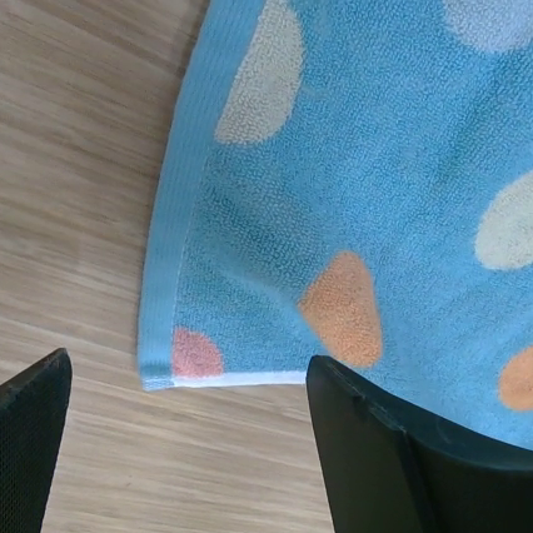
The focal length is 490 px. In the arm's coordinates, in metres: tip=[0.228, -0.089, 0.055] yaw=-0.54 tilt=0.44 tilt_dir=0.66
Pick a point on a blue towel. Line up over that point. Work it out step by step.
Blue towel: at (379, 200)
Spot straight below the gripper: (173, 297)
Error right in the image ≈ 0.078 m
Error up in the image ≈ 0.035 m
Image right, in the arm's axes = (cos(yaw), sin(yaw)) = (cos(-0.54), sin(-0.54)) = (0.858, -0.514)
Image up, in the arm's axes = (-sin(yaw), cos(yaw)) = (0.514, 0.858)
Move = error right · image right + error up · image up = 0.078 · (0.858, -0.514) + 0.035 · (0.514, 0.858) = (0.085, -0.010) m
Goal = tip + move = (0.228, -0.089) + (0.085, -0.010) = (0.313, -0.099) m
Distance to move = √(0.085² + (-0.010)²) = 0.086 m
Lined up to begin with (within 0.02 m)? 0.086 ≥ 0.02, so no
